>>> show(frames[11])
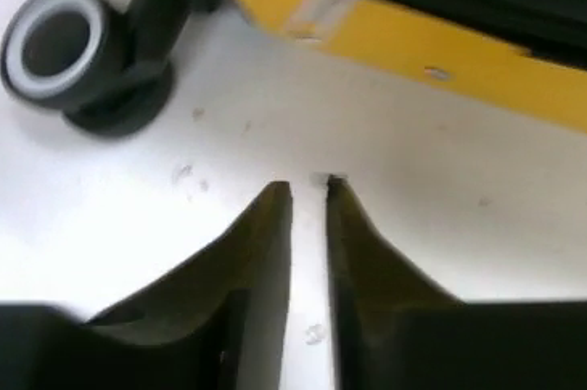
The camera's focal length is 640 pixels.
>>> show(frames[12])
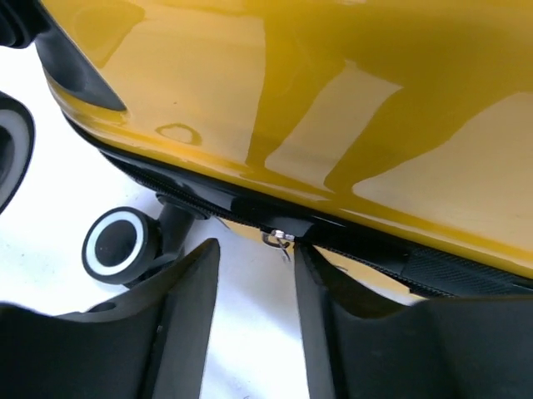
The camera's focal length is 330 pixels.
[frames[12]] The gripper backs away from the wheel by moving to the right.
